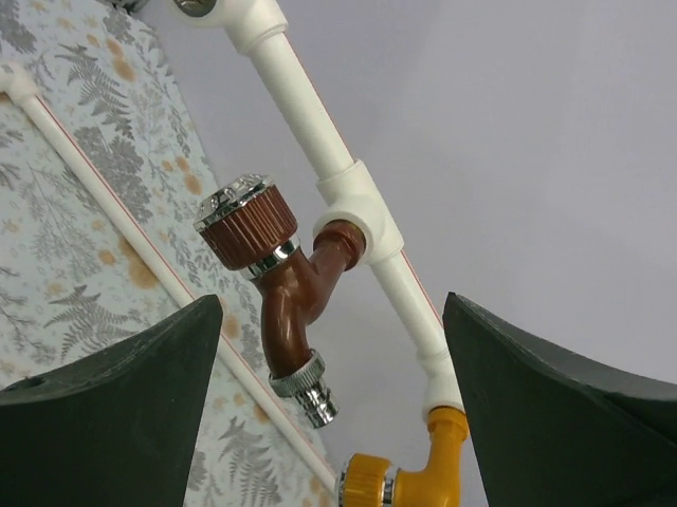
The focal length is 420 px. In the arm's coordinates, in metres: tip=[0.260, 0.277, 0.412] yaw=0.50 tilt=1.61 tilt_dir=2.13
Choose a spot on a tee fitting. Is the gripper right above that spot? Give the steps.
Tee fitting: pixel (360, 228)
Where the gripper would land: (261, 330)
Gap right in the picture ~ 0.044 m
Gap up in the picture ~ 0.085 m
Picture right, in the arm's axes = (cos(yaw), sin(yaw)) = (cos(0.50), sin(0.50)) = (0.878, 0.479)
Picture up, in the arm's axes = (-sin(yaw), cos(yaw)) = (-0.479, 0.878)
Move = gap right * picture right + gap up * picture up = 0.044 * (0.878, 0.479) + 0.085 * (-0.479, 0.878) = (-0.002, 0.096) m
New position = tip + move = (0.260, 0.277) + (-0.002, 0.096) = (0.258, 0.373) m
Length of the move = sqrt((-0.002)**2 + 0.096**2) = 0.096 m
Lined up (within 0.02 m)? 0.096 >= 0.02, so no
